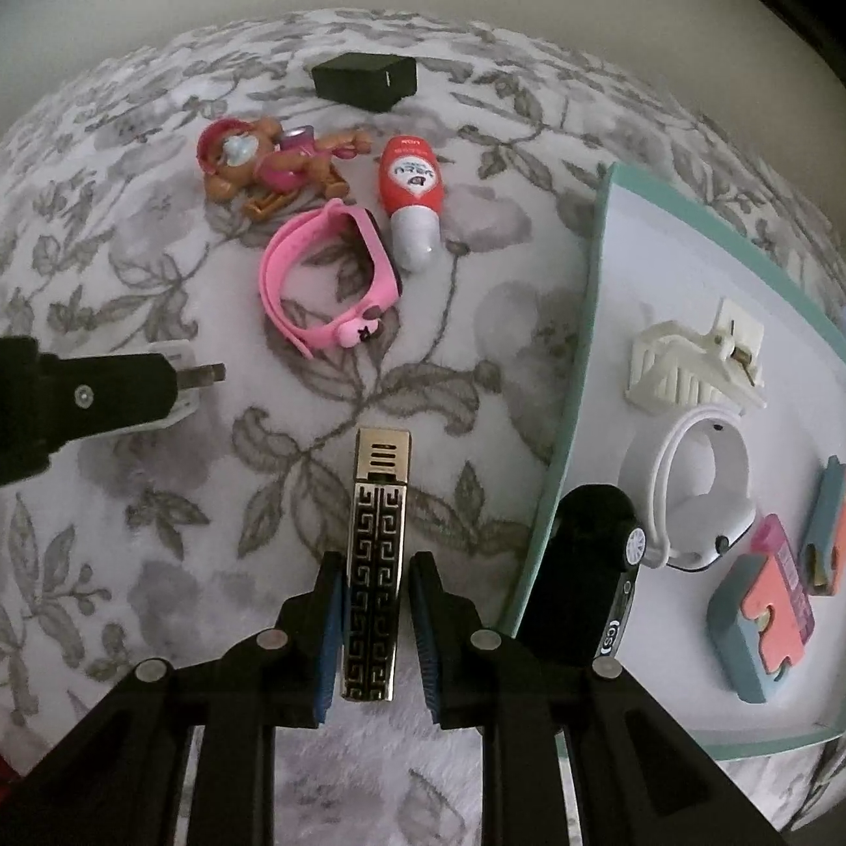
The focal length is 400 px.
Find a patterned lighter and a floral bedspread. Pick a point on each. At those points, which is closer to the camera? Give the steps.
Patterned lighter: at (382, 450), depth ≈ 11.5 cm
Floral bedspread: at (81, 236), depth ≈ 16.9 cm
Comparison: 11.5 < 16.9
Answer: patterned lighter
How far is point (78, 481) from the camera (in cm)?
13.9
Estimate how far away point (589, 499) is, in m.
0.10
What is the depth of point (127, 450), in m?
0.14
